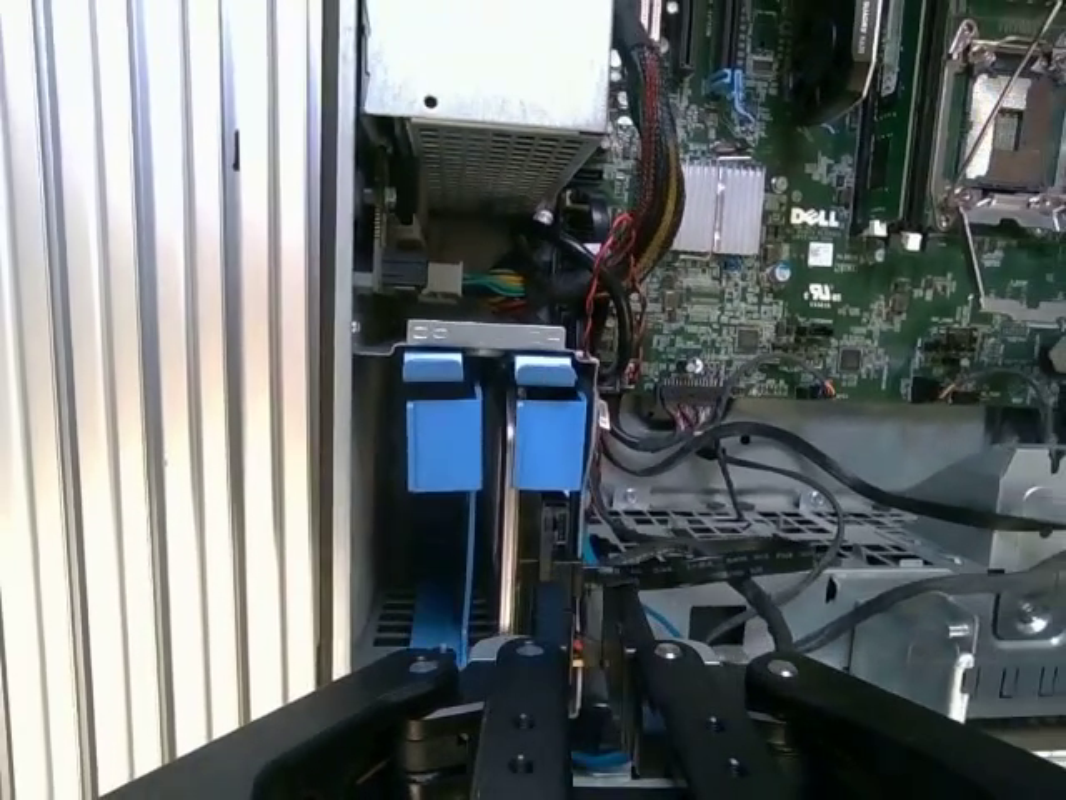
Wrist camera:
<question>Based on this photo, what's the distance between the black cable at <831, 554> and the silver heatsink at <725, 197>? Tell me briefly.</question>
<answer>Estimated: 17 cm.</answer>
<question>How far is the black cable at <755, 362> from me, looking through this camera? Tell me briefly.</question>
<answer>Maybe 33 cm.</answer>
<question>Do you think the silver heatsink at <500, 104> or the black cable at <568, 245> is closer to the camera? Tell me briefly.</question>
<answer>The silver heatsink is in front.</answer>
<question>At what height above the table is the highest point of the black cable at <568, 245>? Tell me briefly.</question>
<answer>It reaches 10 cm.</answer>
